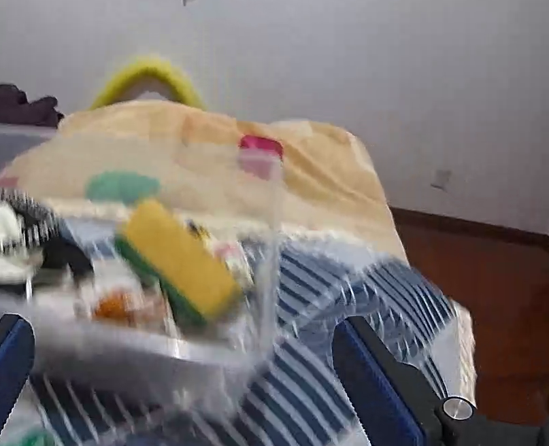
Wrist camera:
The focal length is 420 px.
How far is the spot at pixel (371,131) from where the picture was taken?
About 1.665 m.
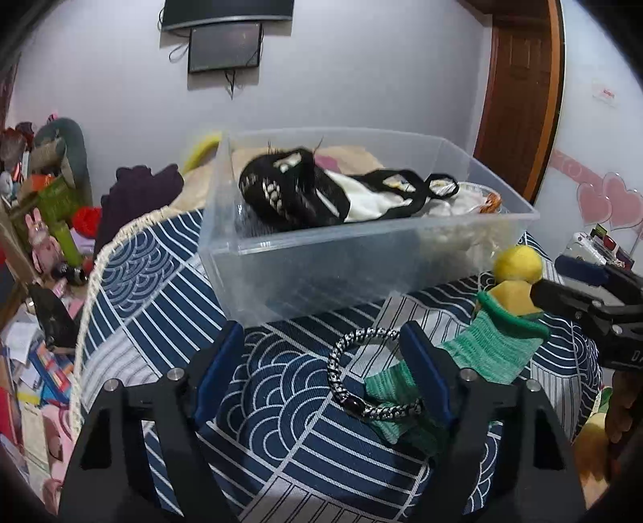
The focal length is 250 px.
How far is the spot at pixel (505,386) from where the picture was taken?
About 0.061 m.
